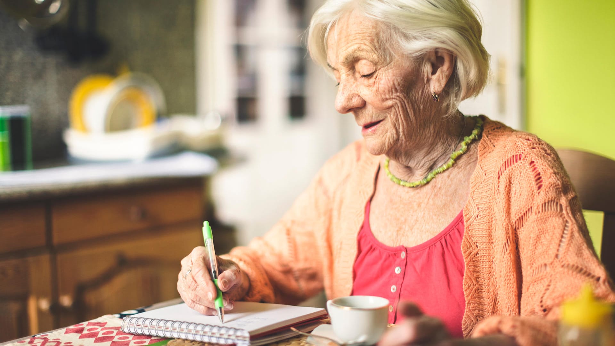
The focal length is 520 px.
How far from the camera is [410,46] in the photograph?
42.3 inches

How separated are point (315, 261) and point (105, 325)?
55 cm

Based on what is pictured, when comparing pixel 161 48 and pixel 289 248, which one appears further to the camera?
pixel 161 48

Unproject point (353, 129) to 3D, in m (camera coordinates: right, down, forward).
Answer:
(0.34, -0.33, 3.94)

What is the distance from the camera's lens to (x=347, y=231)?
125cm

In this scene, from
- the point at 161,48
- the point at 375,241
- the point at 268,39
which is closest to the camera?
the point at 375,241

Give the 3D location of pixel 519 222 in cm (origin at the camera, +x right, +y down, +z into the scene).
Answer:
(39, 9, 96)

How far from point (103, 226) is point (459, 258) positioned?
1324 mm

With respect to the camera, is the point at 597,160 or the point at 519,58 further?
the point at 519,58

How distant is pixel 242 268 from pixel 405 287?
36 centimetres

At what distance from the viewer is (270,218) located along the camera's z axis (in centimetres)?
321

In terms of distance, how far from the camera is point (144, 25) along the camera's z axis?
267cm

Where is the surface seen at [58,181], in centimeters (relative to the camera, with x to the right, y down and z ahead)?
(-83, 3, 174)

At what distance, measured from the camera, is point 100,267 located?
6.16 ft

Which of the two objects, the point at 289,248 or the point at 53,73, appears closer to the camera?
the point at 289,248

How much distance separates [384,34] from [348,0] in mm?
114

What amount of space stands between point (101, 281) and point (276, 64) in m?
2.18

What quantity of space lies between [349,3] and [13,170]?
4.86 ft

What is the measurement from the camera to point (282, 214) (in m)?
3.31

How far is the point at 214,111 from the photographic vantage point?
2.91 metres

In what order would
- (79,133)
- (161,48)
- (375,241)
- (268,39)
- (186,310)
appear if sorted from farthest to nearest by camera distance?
(268,39), (161,48), (79,133), (375,241), (186,310)

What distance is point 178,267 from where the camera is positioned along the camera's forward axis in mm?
2127

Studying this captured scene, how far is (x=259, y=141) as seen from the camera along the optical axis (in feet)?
11.7
